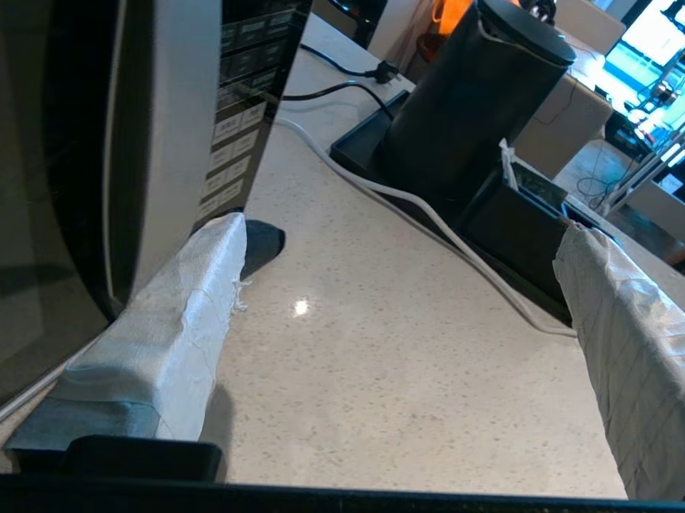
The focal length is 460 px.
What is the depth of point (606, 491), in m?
0.382
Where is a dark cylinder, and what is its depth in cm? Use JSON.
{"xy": [504, 59], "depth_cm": 42.5}
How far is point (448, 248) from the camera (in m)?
0.525
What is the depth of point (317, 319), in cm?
38.7
